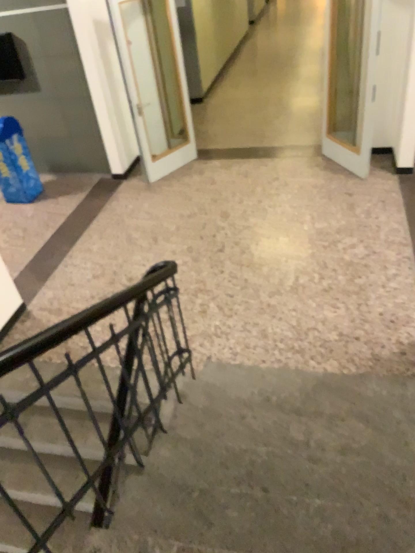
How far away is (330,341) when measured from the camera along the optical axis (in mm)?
3555

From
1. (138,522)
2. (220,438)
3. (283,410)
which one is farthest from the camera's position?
(283,410)

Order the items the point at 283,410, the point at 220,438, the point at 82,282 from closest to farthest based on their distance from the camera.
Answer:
1. the point at 220,438
2. the point at 283,410
3. the point at 82,282

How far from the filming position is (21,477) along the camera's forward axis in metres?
2.99

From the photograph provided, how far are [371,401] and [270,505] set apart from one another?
1090 mm

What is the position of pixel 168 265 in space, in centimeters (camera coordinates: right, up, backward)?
(-22, 3, -271)

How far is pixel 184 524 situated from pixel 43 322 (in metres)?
2.69

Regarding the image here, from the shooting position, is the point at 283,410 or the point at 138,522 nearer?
the point at 138,522

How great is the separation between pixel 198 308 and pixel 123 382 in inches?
75.2

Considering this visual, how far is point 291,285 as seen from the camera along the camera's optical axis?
416cm

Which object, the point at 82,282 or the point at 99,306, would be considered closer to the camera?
the point at 99,306

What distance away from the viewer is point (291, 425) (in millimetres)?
2484

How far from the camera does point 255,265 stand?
445 cm

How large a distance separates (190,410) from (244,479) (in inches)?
26.5

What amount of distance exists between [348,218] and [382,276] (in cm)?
100

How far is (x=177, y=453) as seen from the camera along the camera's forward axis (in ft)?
7.46

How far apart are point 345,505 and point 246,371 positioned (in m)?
1.39

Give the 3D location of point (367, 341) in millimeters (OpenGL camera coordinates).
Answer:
(1215, -534, -3512)

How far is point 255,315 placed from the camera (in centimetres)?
391

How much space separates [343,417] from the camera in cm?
255

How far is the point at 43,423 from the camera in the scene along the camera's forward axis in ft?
10.8

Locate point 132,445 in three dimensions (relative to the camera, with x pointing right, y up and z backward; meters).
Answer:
(-0.37, -0.87, -2.31)
